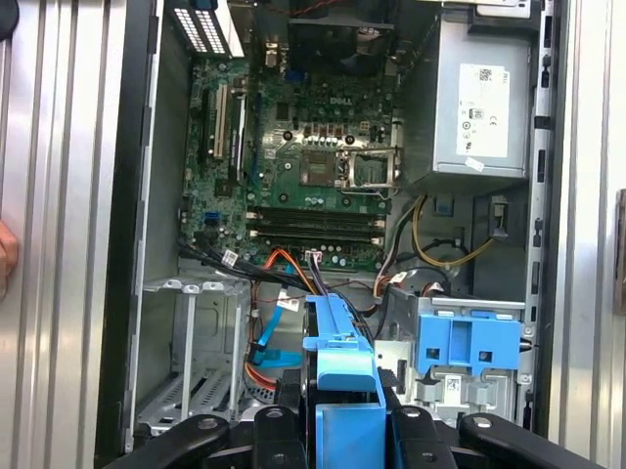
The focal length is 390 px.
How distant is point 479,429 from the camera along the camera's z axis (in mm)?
106

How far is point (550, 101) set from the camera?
315 millimetres

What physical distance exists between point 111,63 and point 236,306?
370mm

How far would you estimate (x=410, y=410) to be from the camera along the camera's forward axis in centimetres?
11.4

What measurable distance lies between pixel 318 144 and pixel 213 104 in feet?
0.439

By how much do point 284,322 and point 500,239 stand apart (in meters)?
0.262

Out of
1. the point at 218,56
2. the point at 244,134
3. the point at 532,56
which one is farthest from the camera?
the point at 218,56

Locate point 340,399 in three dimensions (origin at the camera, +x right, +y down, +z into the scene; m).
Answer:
(0.009, 0.050, 0.121)

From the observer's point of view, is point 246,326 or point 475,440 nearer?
point 475,440

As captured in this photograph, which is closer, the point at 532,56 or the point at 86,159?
the point at 532,56

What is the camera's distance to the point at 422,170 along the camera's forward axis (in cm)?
35.9

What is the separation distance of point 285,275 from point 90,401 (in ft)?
0.986

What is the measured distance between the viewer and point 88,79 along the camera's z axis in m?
0.484

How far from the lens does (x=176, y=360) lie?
0.464 m

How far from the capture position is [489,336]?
1.012 ft

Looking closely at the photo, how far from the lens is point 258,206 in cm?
45.0

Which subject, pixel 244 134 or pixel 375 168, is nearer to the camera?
pixel 244 134

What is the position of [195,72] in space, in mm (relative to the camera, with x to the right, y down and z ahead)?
(-139, -200, 464)

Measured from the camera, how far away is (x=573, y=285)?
1.594ft

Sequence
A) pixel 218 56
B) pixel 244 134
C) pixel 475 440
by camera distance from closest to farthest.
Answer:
pixel 475 440 < pixel 244 134 < pixel 218 56

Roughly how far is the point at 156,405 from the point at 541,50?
45.5cm

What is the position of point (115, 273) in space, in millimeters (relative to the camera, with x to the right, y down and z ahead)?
(-153, 27, 303)

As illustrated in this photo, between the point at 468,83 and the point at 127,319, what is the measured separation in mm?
340
